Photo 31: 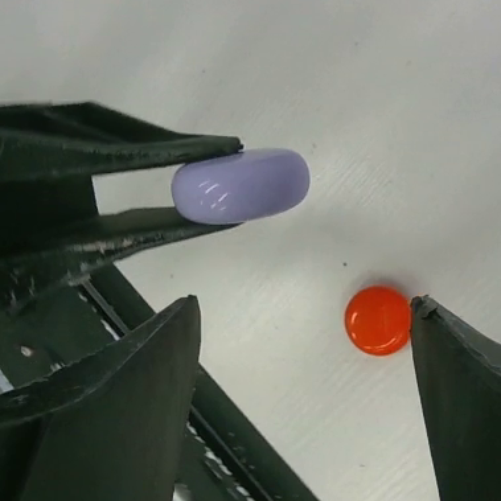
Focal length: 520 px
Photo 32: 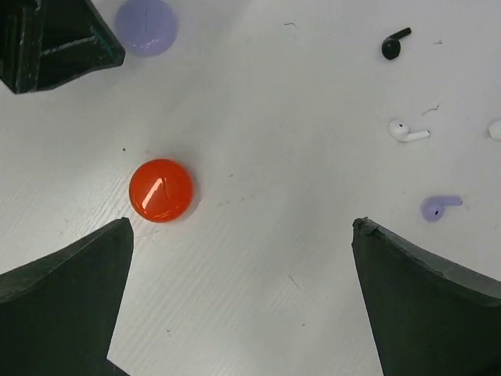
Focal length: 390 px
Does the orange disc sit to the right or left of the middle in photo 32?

left

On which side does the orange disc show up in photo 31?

right

